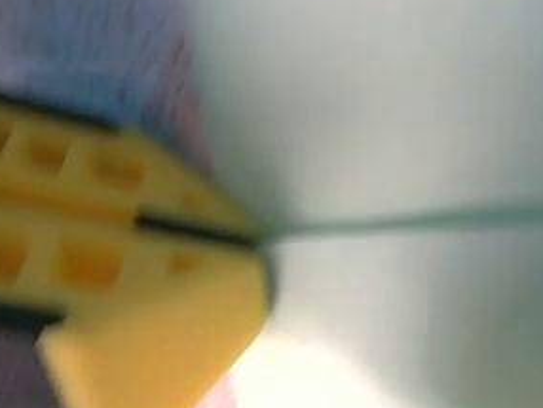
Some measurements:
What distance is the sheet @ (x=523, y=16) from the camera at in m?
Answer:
0.091
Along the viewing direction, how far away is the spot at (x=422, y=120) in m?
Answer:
0.104
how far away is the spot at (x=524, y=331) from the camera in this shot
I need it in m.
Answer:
0.097
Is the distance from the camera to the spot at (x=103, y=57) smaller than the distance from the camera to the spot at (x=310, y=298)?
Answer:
No
